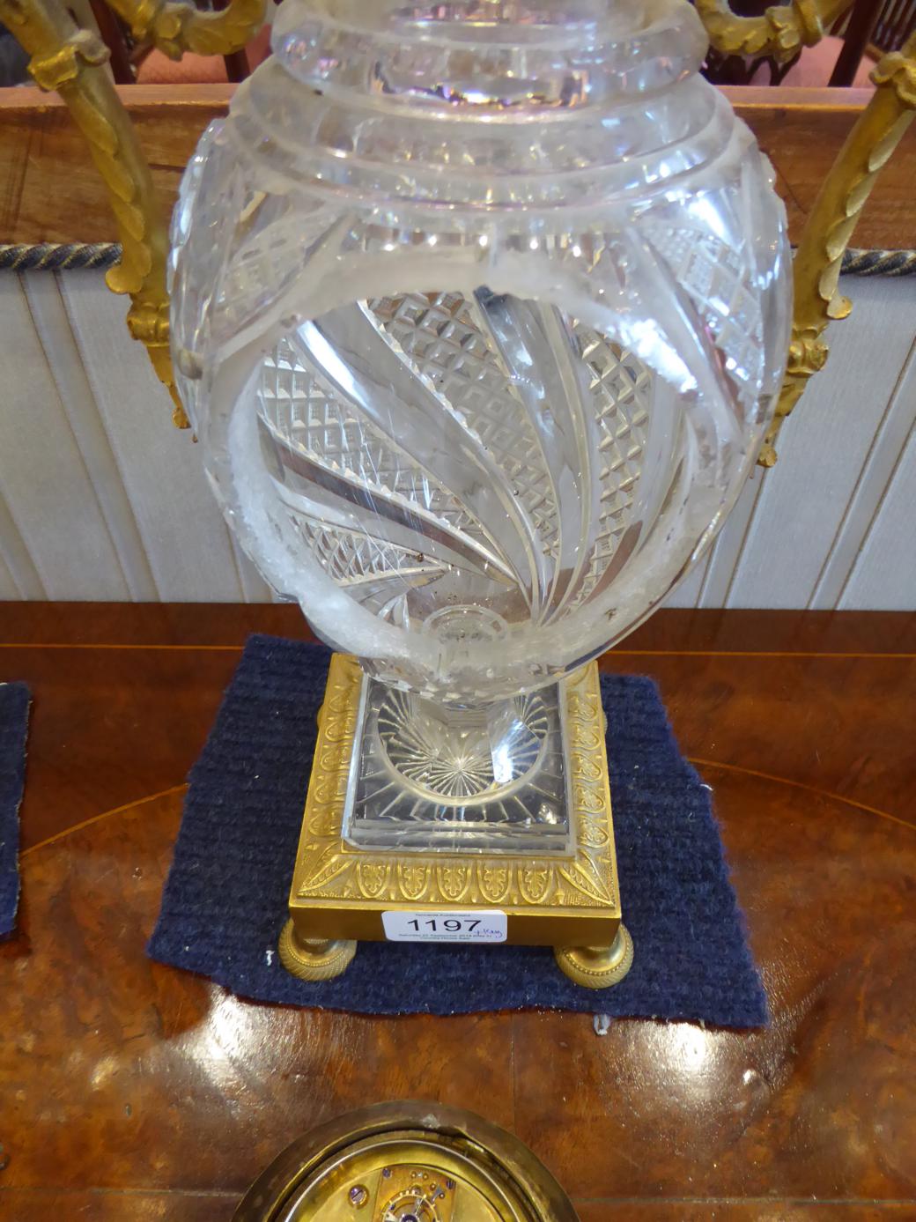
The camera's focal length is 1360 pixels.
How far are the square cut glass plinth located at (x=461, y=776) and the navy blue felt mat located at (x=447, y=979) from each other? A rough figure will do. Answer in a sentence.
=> The estimated distance from the navy blue felt mat located at (x=447, y=979) to the square cut glass plinth located at (x=461, y=776) is 0.09 m.
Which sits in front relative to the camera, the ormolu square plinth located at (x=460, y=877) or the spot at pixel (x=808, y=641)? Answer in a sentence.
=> In this photo, of the ormolu square plinth located at (x=460, y=877) and the spot at pixel (x=808, y=641), the one closer to the camera is the ormolu square plinth located at (x=460, y=877).
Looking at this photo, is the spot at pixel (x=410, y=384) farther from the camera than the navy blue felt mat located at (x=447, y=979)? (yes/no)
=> no
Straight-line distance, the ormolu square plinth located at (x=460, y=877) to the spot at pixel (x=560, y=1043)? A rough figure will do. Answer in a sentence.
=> The distance of the ormolu square plinth located at (x=460, y=877) from the spot at pixel (x=560, y=1043) is about 0.08 m.
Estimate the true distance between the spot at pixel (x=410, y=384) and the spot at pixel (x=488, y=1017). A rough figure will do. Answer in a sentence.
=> Between the spot at pixel (x=410, y=384) and the spot at pixel (x=488, y=1017), the distance is 0.26 m.
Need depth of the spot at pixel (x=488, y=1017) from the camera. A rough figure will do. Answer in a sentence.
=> The spot at pixel (x=488, y=1017) is at a depth of 0.56 m.
